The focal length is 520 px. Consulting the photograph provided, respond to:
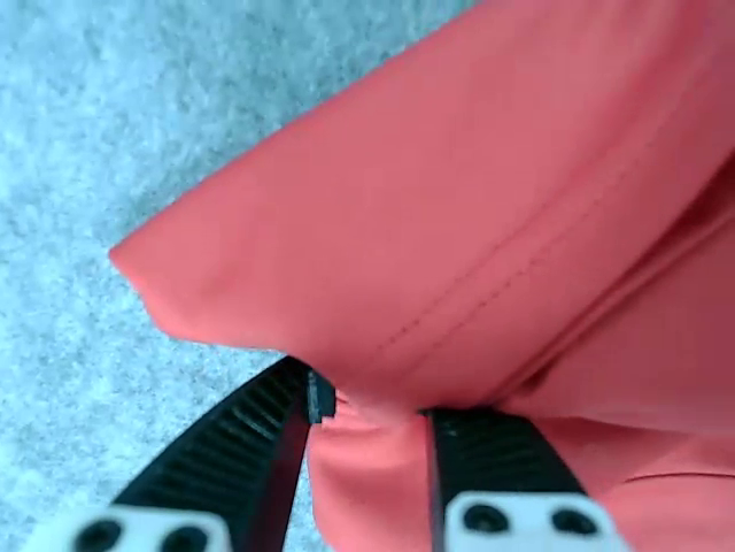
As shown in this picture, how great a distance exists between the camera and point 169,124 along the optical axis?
4.73 inches

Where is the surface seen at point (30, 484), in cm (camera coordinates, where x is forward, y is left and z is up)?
(16.8, 10.3, -6.8)

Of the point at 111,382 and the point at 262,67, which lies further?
the point at 111,382

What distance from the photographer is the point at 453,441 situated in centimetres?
9.7

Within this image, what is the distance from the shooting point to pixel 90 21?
11.3cm

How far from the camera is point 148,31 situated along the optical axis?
0.113 meters

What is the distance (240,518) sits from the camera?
78 millimetres

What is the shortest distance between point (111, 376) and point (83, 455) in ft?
0.108

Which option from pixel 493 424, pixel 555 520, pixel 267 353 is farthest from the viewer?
pixel 267 353

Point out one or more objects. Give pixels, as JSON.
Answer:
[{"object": "red shirt", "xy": [482, 219]}]

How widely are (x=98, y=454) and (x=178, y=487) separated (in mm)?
94

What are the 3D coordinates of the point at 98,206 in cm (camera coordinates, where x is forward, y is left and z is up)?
(12.9, 6.3, 1.6)

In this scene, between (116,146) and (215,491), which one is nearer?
(215,491)

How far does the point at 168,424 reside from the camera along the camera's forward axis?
0.153m

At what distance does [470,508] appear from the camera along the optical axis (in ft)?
0.252

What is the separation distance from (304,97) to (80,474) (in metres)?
0.134

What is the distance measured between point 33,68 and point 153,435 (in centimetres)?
10.2

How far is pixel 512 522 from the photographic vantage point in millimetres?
74
